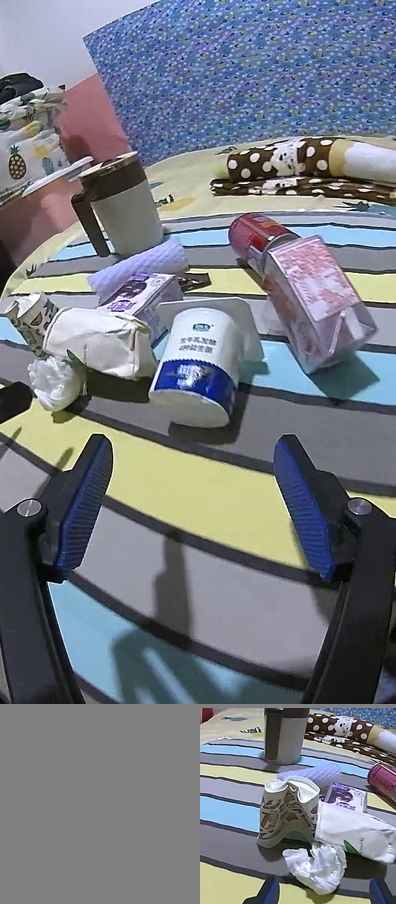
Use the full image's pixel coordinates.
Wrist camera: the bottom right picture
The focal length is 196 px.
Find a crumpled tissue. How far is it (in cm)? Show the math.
Position in the image: (317, 865)
Opposite edges: (293, 875), (346, 862)
Apparent size = √((346 - 293)² + (875 - 862)²) = 55 px
Real size ≈ 4.6 cm
Depth = focal length · real size / apparent size = 196 · 4.6 / 55 = 16.4 cm
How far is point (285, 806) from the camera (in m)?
0.161
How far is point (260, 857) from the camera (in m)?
0.188
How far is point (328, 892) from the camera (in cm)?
15.7
